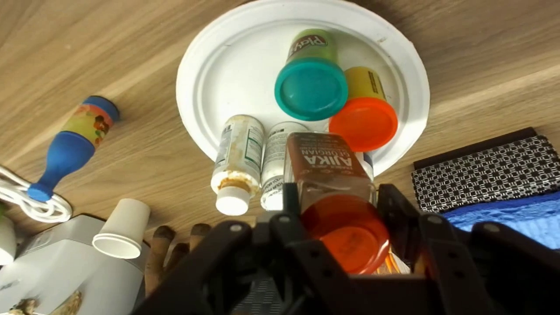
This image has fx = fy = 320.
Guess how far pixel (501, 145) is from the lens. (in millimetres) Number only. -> 302
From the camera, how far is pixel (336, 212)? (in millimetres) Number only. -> 141
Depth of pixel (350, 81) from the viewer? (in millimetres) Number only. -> 248
